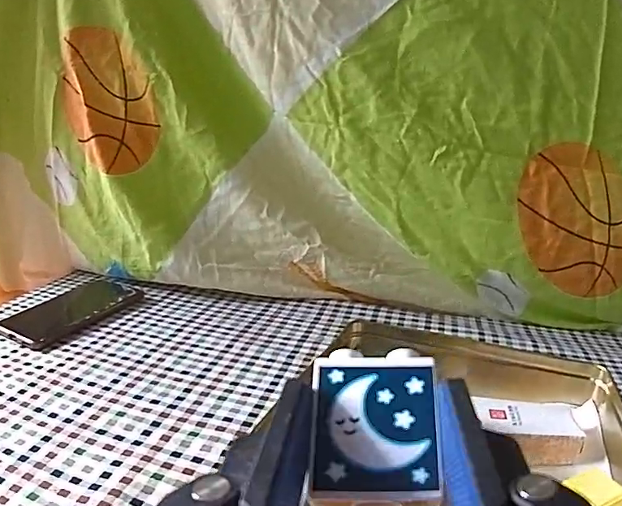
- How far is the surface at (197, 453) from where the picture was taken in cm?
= 27.6
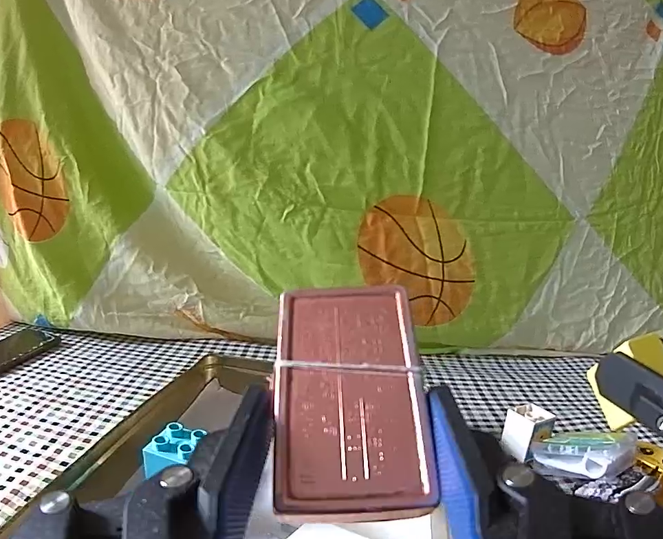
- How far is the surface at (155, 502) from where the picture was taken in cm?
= 6.6
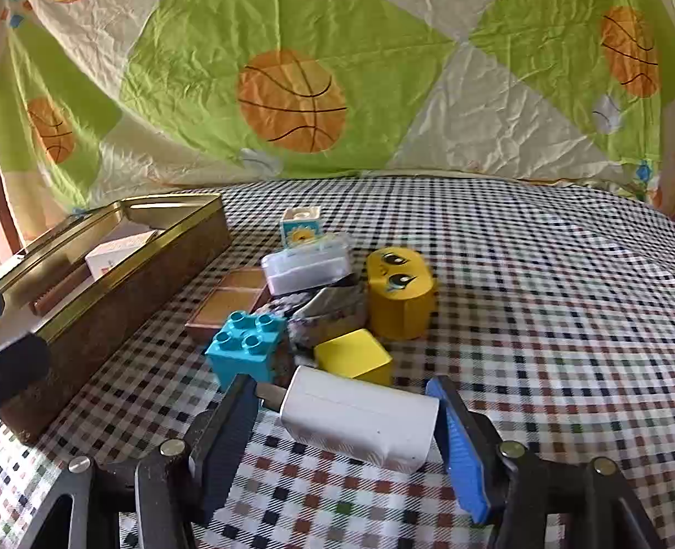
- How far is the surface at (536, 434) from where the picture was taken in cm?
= 12.9
